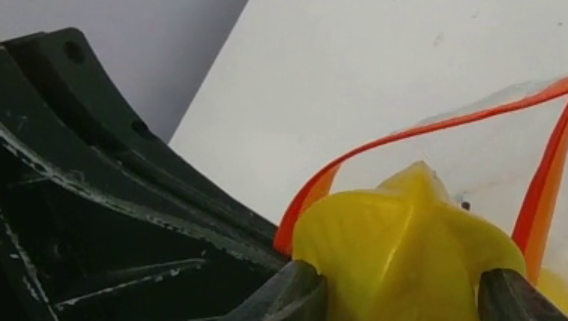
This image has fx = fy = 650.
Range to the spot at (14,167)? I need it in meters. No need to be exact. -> 0.21 meters
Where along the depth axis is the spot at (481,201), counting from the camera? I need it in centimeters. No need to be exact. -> 45 centimeters
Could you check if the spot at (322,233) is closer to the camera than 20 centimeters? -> Yep
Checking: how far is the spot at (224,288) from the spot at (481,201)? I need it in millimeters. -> 285 millimeters
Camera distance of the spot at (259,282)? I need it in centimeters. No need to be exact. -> 21 centimeters
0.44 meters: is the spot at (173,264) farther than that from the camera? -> Nope
